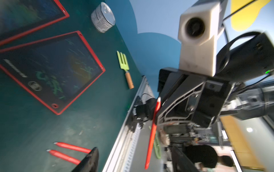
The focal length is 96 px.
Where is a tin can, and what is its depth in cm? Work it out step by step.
Position in the image: (103, 18)
Edges: (93, 24), (111, 10)
Apparent size = sqrt((111 - 93)^2 + (24 - 10)^2) = 23 px
Actual size ≈ 9.0 cm
Depth = focal length * actual size / apparent size = 96 * 9.0 / 23 = 37.6 cm
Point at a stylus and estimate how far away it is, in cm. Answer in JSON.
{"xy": [153, 134], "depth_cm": 12.6}
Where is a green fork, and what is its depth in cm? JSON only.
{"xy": [124, 62], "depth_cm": 49.1}
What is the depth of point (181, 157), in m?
0.075
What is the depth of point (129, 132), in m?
0.428
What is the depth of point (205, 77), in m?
0.124
